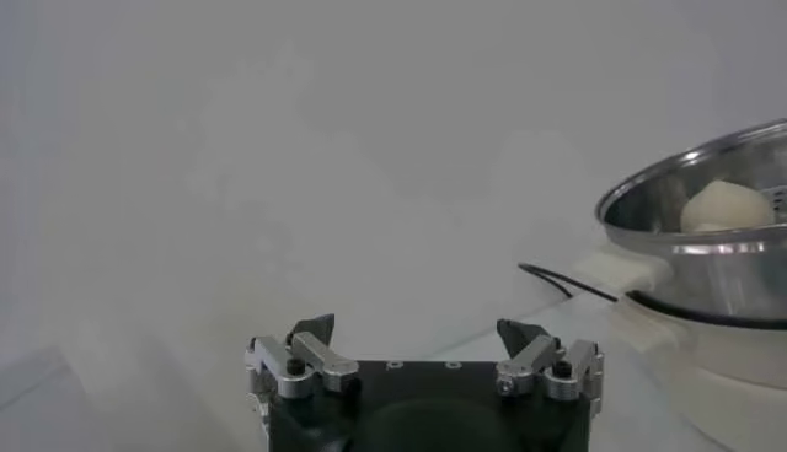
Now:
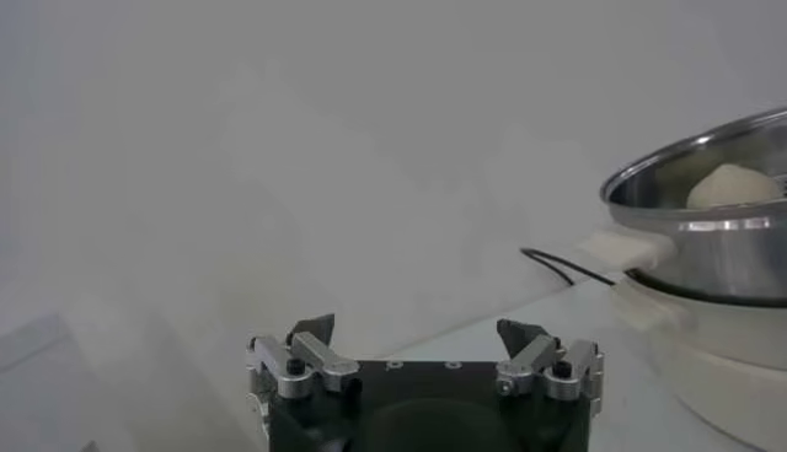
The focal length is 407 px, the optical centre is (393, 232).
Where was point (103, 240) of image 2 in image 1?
[99, 269]
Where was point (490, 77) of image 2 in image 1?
[481, 95]
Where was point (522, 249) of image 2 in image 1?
[519, 265]
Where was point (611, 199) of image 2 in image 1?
[606, 219]
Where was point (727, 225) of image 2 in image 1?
[722, 249]
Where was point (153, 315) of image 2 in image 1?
[151, 342]
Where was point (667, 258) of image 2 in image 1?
[664, 281]
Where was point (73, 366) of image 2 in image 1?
[70, 398]
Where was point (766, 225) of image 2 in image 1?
[761, 249]
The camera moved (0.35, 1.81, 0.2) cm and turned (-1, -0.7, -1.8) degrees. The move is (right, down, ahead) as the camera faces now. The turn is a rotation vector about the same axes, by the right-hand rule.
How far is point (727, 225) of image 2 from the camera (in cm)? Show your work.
Same point in image 1: (722, 249)
Lens distortion: small
Corrected for the turn = (722, 249) rotated by (1, 0.7, 1.8) degrees = (729, 253)
Disparity in y = 253 − 225 = 28 px
Pixels from centre = 253 − 232 = 21 px
Depth = (focal length × move down − pixels from centre × move ahead) ÷ disparity = (407 × 1.81 − 21 × 0.2) ÷ 28 = (736.67 − 4.2) ÷ 28 = 732.47 ÷ 28 = 26.2 cm
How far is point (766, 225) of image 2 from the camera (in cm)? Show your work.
Same point in image 1: (761, 249)
Lens distortion: small
Corrected for the turn = (761, 249) rotated by (1, 0.7, 1.8) degrees = (769, 254)
Disparity in y = 254 − 225 = 29 px
Pixels from centre = 254 − 232 = 22 px
Depth = (focal length × move down − pixels from centre × move ahead) ÷ disparity = (407 × 1.81 − 22 × 0.2) ÷ 29 = (736.67 − 4.4) ÷ 29 = 732.27 ÷ 29 = 25.3 cm
